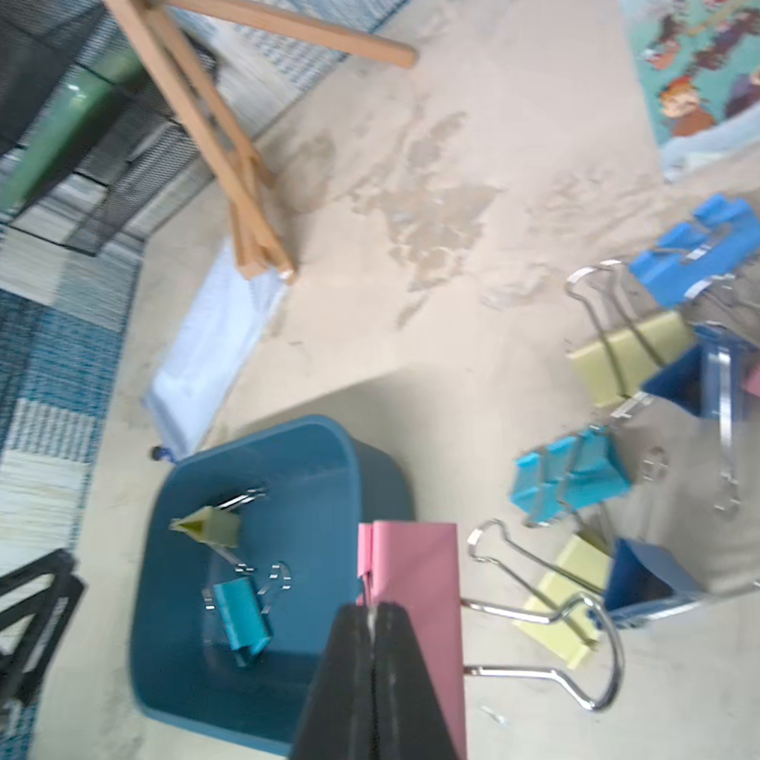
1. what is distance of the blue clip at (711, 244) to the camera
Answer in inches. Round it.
9
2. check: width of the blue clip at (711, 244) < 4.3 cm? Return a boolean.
True
